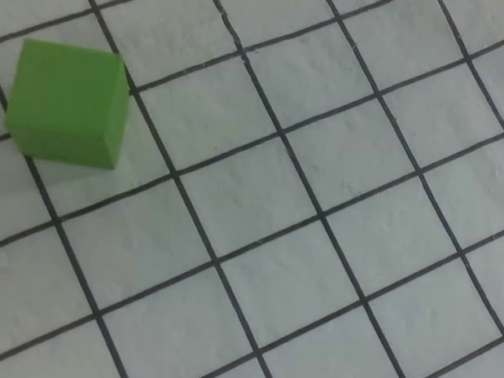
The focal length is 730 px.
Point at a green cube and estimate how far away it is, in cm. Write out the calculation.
Position in the image: (67, 103)
Edges: (10, 94), (126, 113)
Size in pixels = √((126 − 10)² + (113 − 94)²) = 118 px
Real size ≈ 4.1 cm
Depth = focal length × real size ÷ size in pixels = 730 × 4.1 ÷ 118 = 25.4 cm
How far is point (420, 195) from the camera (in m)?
0.316
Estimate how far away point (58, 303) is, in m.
0.277
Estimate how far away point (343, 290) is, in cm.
29.8
